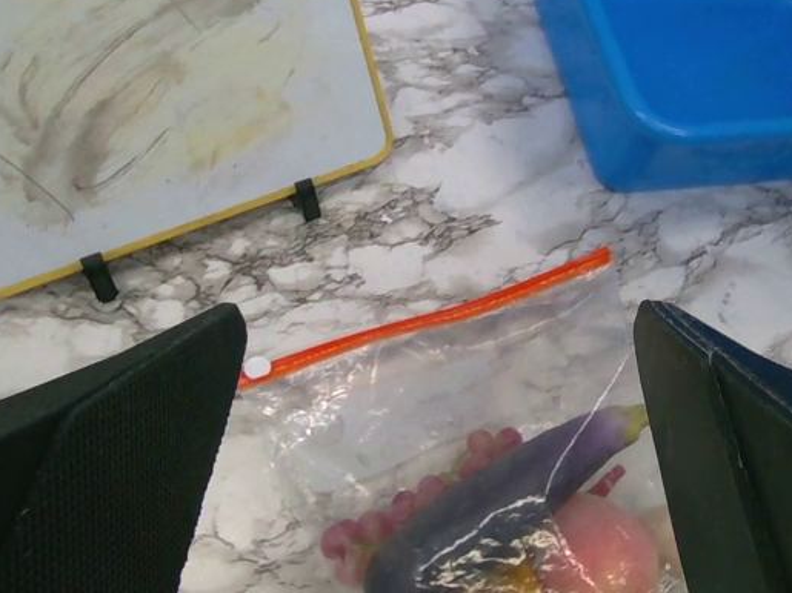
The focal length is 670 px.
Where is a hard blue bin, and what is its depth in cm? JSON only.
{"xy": [771, 48], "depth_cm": 72.1}
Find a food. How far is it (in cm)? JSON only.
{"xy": [477, 532], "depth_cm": 34.9}
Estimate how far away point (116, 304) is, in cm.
44.7
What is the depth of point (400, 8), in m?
0.635
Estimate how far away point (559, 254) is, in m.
0.541
